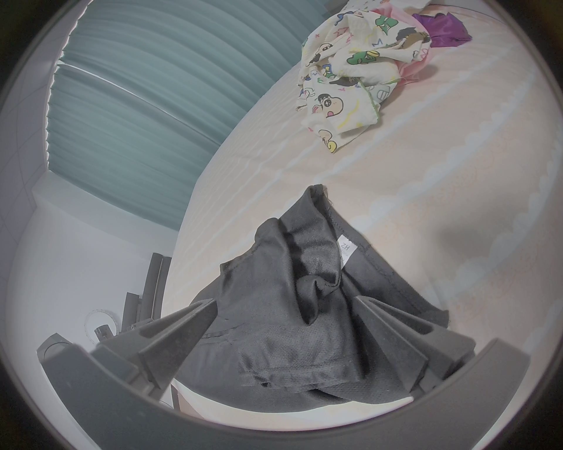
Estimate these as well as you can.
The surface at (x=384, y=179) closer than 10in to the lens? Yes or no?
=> yes
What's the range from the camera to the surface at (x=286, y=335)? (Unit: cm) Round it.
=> ~12cm
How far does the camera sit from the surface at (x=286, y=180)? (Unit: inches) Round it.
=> ~9in
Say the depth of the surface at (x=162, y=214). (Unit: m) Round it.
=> ~1.97m
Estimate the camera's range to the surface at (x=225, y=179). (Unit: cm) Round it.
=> ~49cm
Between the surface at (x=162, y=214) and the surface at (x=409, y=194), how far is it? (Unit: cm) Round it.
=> ~269cm
